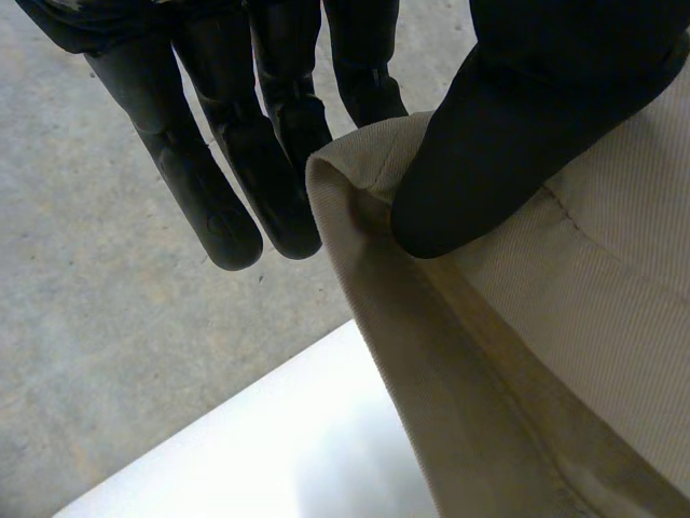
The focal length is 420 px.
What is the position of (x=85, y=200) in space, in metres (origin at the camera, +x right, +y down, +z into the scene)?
(-0.276, -0.066, 0.446)

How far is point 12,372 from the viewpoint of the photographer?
439 mm

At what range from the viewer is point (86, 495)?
44.9 centimetres

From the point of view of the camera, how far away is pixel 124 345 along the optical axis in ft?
1.521

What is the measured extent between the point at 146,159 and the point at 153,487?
327mm

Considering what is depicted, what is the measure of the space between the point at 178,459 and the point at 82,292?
20.4cm

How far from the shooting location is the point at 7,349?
43.7cm

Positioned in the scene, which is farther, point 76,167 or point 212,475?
point 76,167

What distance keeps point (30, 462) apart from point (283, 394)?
290 mm

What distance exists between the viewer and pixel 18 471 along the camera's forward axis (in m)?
0.446

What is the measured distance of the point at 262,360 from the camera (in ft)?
1.639

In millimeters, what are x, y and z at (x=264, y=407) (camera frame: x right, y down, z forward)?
(-79, 140, 408)

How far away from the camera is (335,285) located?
514 millimetres

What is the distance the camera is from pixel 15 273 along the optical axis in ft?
1.426

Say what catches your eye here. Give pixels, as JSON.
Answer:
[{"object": "shorts", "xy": [560, 356]}]

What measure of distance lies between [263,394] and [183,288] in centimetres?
14.9

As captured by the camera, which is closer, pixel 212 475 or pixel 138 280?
pixel 212 475
